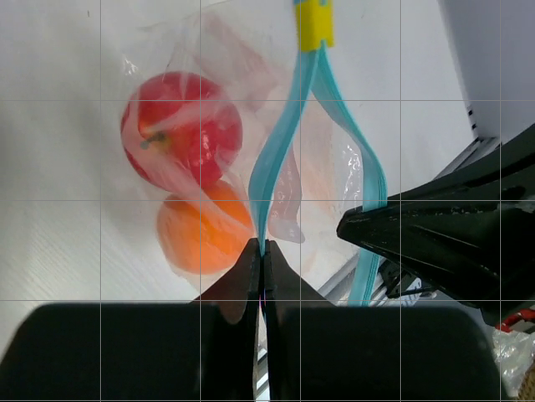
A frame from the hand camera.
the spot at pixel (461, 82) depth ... 577 mm.
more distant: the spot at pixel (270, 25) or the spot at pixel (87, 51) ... The spot at pixel (270, 25).
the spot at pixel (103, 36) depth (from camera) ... 298 mm.
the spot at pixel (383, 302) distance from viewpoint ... 530 mm.
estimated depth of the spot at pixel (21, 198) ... 282 mm.
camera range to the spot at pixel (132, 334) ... 31 mm.
